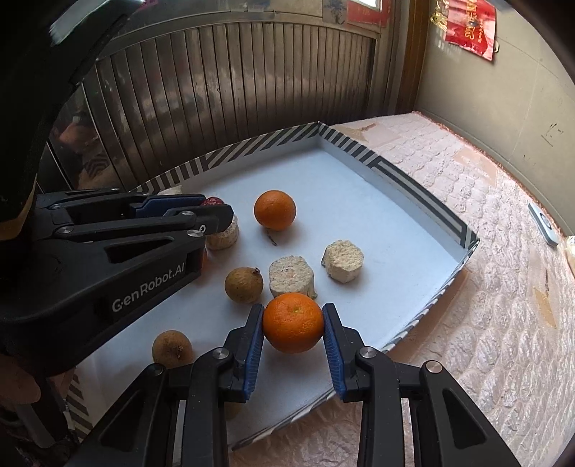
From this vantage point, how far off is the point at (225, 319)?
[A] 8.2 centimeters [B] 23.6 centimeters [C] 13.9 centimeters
C
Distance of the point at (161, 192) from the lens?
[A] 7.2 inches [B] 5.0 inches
A
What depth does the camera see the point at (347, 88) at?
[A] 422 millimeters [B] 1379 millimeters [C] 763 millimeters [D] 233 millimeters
A
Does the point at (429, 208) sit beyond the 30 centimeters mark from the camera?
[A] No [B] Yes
A
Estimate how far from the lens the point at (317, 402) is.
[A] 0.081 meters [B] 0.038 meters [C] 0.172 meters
A
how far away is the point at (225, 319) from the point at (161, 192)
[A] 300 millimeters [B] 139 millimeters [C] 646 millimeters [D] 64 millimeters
B
